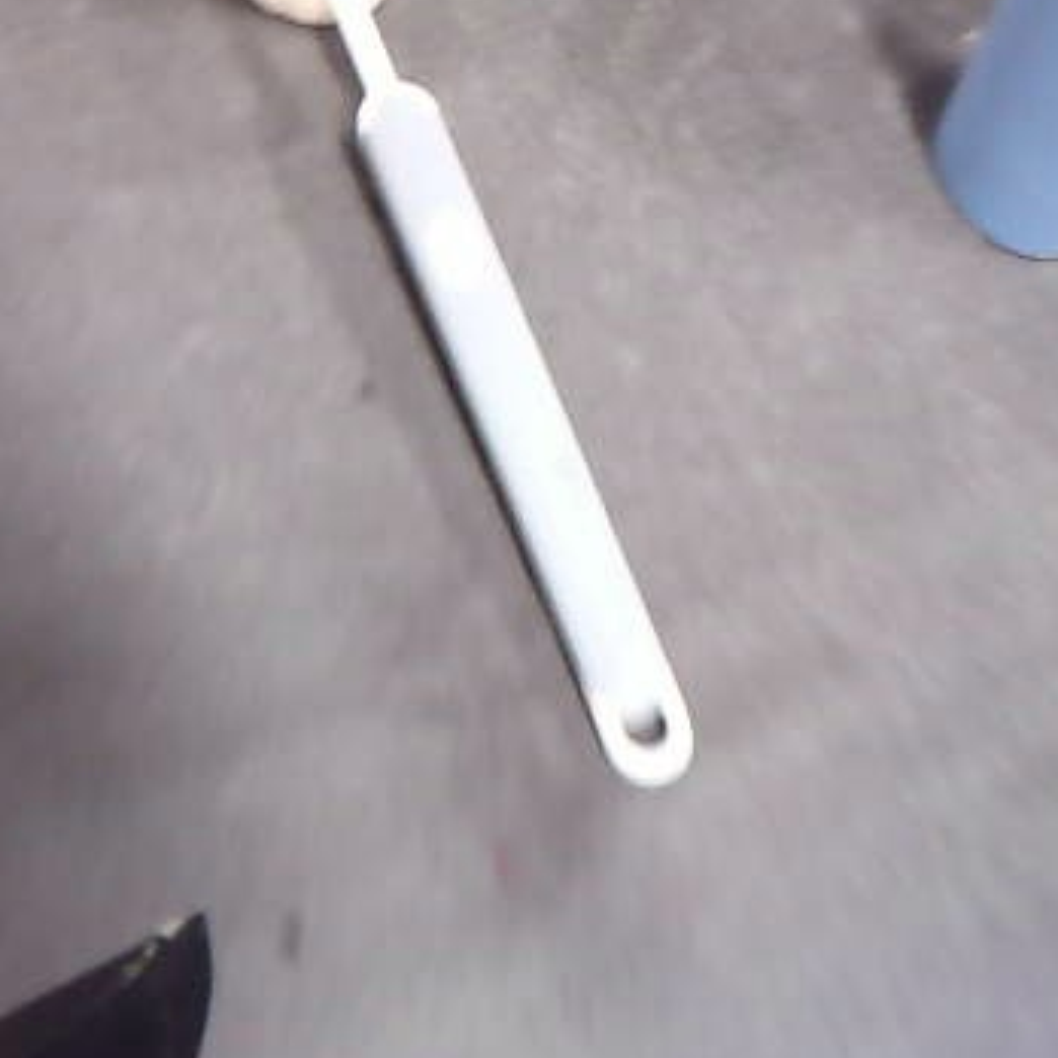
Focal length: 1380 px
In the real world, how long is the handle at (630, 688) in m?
0.176 m or so.
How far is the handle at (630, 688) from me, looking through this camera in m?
Roughly 0.291 m from the viewpoint.
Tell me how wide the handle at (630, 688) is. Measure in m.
Maybe 0.019 m.
